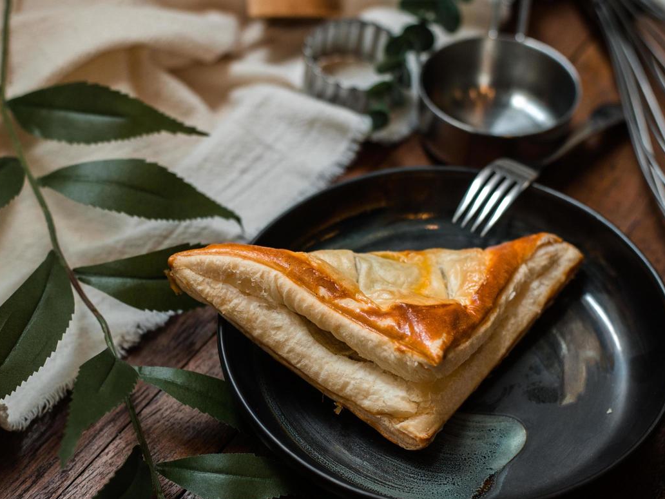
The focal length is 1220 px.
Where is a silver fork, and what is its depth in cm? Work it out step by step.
Position in the image: (520, 175)
Edges: (453, 223), (619, 106)
Apparent span = √((619 − 453)² + (223 − 106)²) = 203 px
True span ≈ 9.9 cm
Depth = focal length × true span ÷ apparent span = 1220 × 9.9 ÷ 203 = 59.5 cm
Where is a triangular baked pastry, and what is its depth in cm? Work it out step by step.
Position in the image: (385, 319)
Edges: (174, 285), (530, 324)
Apparent span = √((530 − 174)² + (324 − 285)²) = 358 px
True span ≈ 15.1 cm
Depth = focal length × true span ÷ apparent span = 1220 × 15.1 ÷ 358 = 51.5 cm
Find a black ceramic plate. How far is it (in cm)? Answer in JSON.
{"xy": [519, 402], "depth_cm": 52.7}
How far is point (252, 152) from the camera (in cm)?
65.2
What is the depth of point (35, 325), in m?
0.524
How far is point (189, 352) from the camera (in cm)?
56.9
